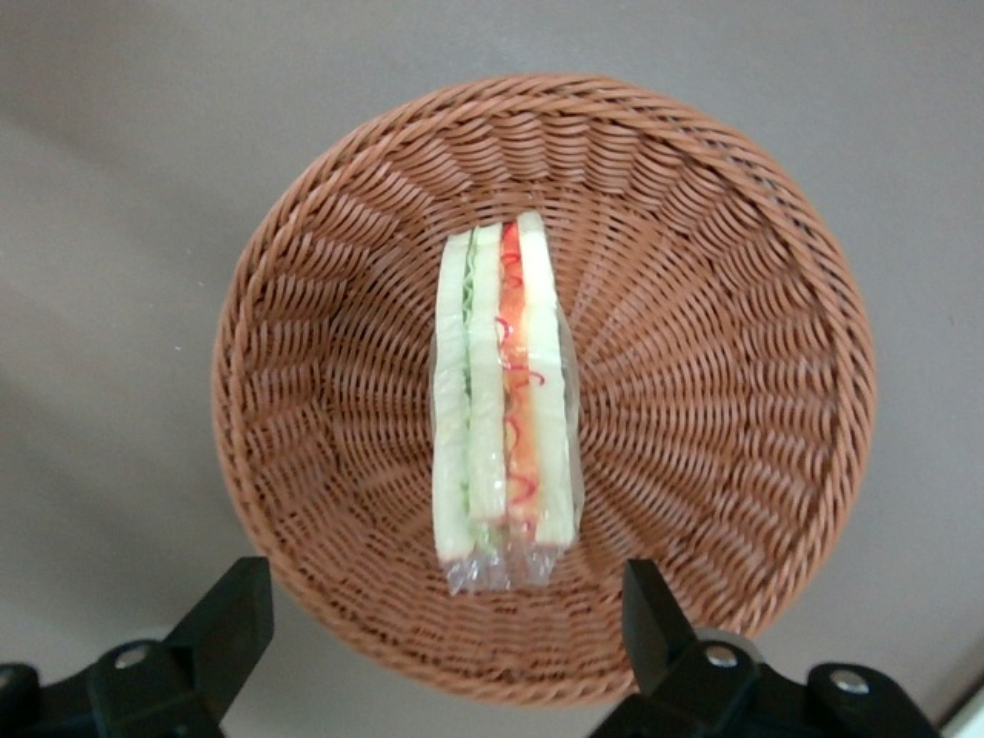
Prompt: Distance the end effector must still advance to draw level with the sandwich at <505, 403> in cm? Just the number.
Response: 6.1

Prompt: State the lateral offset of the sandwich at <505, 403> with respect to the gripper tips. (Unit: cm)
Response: 1.6 right

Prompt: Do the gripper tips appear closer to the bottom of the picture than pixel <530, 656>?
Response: no

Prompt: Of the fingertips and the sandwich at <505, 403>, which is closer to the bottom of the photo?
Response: the fingertips

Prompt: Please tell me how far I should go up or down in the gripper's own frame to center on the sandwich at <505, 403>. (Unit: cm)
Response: 3.3 up

